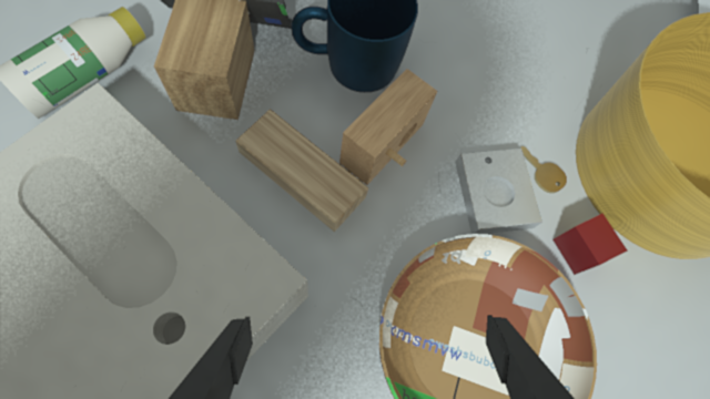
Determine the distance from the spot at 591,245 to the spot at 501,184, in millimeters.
83 mm
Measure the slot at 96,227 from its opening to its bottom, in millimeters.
4 mm
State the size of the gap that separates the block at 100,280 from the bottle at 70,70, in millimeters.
43 mm
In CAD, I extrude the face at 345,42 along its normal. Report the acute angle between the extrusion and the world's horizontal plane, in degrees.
1°
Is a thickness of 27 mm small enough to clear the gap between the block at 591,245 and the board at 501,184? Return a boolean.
false
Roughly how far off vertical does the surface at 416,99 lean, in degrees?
90°
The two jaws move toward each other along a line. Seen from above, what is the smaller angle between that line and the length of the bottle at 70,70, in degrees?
44°
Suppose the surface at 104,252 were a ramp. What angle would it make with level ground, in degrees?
0°
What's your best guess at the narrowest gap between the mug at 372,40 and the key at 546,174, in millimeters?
128 mm
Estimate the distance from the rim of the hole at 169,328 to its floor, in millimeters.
20 mm
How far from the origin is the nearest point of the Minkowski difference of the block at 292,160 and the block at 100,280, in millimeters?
46 mm
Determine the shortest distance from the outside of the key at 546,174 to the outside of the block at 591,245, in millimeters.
34 mm
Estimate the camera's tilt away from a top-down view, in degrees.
21°
